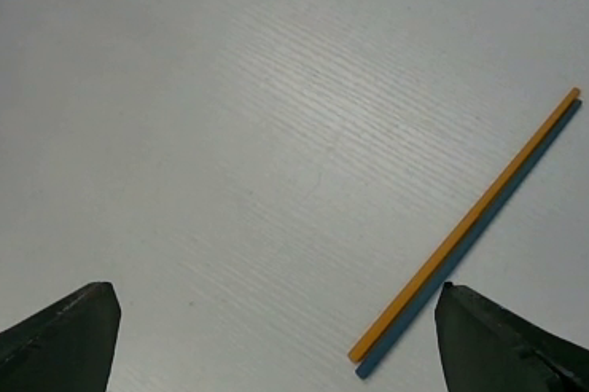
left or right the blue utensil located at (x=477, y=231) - right
